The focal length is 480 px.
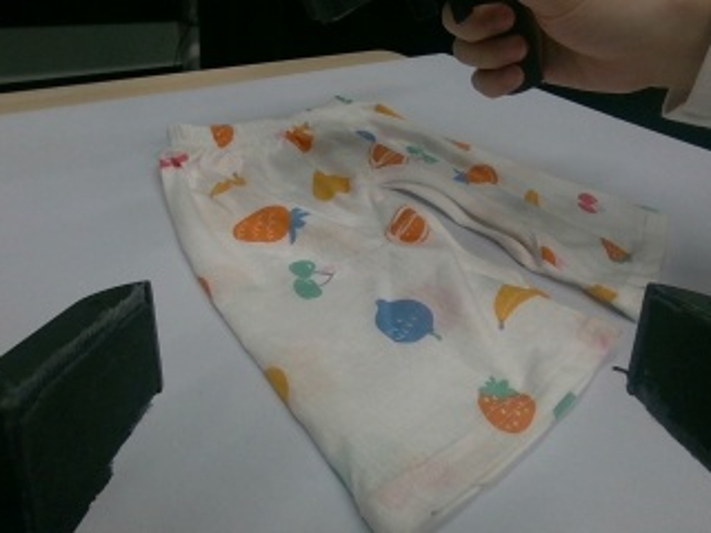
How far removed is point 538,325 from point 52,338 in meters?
0.222

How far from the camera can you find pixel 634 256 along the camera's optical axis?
314mm

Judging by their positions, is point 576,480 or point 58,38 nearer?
point 576,480

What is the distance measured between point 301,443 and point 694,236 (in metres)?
0.337

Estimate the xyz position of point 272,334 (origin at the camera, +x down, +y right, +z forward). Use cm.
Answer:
(3.0, -3.6, 21.0)

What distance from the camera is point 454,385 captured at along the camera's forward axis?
0.671 ft

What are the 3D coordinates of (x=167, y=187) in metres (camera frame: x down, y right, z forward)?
(-0.047, -0.111, 0.284)

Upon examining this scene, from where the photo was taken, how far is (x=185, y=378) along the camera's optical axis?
0.187 meters

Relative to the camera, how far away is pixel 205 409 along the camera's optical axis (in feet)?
0.585

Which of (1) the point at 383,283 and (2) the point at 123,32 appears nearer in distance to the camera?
(1) the point at 383,283

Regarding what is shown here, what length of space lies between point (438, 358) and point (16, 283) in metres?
0.191

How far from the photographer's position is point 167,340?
0.657 ft

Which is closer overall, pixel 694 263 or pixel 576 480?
pixel 576 480

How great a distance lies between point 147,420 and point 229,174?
0.176 meters

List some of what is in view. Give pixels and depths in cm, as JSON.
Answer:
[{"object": "shorts", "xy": [403, 289], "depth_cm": 24.4}]

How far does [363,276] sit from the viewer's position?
0.250m

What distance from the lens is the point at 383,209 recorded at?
288 mm

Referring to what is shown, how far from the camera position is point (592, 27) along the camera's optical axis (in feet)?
0.771
